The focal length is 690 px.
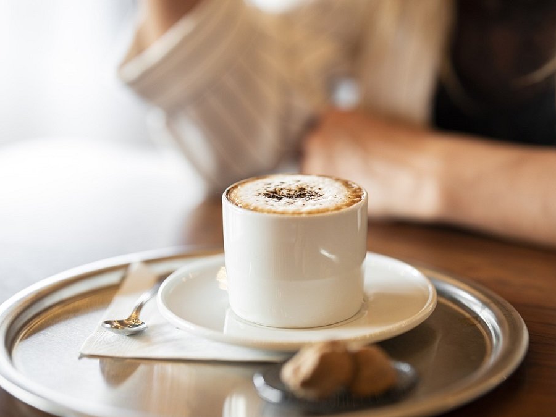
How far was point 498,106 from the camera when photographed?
1023 mm

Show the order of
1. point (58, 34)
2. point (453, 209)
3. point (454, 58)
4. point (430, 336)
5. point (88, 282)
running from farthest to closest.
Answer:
point (58, 34) > point (454, 58) > point (453, 209) > point (88, 282) > point (430, 336)

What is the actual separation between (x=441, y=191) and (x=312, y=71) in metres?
0.41

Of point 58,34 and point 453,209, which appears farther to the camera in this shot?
point 58,34

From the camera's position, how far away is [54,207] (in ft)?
2.96

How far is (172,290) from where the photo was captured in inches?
21.5

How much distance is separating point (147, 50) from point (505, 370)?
2.28ft

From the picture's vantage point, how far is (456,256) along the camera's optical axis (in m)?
0.73

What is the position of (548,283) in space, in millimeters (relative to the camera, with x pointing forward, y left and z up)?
(635, -254, -70)

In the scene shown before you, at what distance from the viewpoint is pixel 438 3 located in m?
1.04

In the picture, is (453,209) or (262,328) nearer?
(262,328)

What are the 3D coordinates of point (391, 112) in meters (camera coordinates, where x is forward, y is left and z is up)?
(1.11, -0.18, 0.16)

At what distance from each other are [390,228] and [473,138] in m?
0.23

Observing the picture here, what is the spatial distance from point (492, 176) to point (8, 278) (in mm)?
550

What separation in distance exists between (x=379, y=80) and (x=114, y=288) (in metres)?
0.67

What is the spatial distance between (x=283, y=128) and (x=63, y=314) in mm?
539

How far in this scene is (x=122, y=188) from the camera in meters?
1.00

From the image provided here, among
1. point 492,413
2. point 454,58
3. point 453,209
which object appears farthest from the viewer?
point 454,58

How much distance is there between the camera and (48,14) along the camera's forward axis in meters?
1.90

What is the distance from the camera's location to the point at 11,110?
198 cm

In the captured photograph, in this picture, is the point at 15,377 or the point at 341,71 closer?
the point at 15,377

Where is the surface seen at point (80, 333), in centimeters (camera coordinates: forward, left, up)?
(51, 15, -9)

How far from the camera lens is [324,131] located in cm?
99
